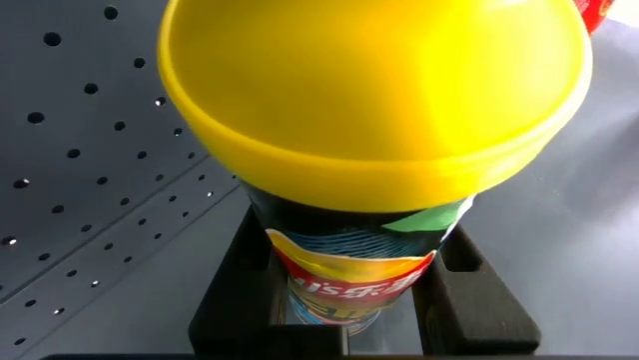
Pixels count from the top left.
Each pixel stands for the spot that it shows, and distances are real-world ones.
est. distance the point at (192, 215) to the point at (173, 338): 4 in.
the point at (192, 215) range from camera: 10 in.
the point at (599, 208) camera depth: 10 in.
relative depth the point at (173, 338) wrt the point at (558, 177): -2 in.
